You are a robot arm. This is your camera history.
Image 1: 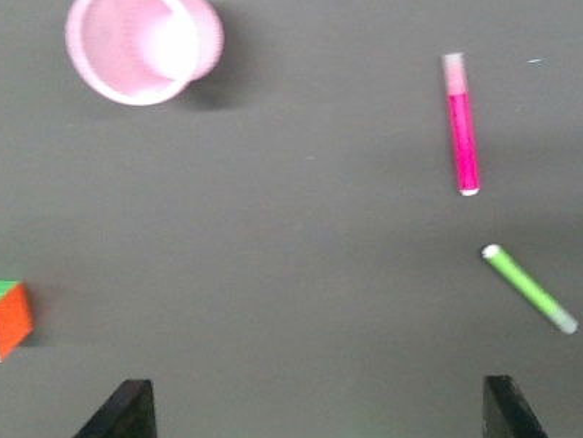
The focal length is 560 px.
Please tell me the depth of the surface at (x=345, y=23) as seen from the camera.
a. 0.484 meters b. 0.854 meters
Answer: a
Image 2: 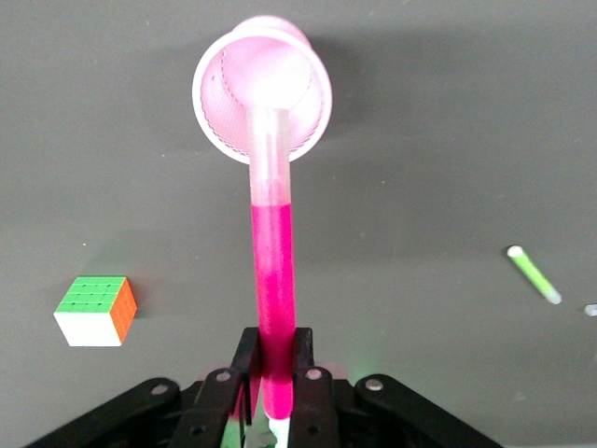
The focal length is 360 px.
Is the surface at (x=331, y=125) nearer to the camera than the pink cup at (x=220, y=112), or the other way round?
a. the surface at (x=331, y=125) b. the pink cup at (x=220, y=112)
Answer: b
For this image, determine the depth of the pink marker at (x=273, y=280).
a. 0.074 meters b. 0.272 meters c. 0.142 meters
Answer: c
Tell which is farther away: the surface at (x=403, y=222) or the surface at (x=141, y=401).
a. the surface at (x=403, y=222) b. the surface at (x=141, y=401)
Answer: a
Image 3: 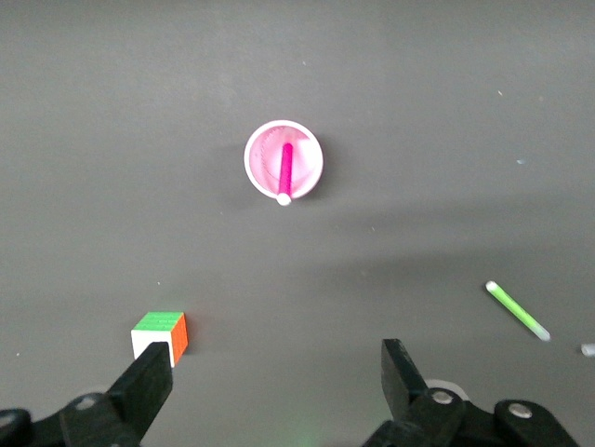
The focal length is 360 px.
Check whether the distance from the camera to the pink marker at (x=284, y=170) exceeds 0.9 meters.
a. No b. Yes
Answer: a
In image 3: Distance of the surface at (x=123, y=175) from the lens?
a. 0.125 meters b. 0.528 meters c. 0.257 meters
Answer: b
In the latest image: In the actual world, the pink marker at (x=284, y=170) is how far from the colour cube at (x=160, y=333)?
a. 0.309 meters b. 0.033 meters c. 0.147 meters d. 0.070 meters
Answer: a
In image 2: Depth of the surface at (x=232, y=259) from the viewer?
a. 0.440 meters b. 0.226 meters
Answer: a
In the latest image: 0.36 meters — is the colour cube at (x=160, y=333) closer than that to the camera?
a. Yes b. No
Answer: b
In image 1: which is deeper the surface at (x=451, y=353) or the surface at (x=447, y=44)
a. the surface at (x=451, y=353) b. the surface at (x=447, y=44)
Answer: a
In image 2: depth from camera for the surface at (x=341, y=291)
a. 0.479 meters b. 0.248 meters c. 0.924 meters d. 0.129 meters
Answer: a
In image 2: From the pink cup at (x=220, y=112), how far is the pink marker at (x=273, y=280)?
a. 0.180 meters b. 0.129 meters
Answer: a
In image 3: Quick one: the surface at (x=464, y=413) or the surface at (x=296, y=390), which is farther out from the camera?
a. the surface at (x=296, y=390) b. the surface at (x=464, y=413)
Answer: a
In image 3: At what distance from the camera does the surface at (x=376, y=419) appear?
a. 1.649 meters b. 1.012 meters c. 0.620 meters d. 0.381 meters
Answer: c
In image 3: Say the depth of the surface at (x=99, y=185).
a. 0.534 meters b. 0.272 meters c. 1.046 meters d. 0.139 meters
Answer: a
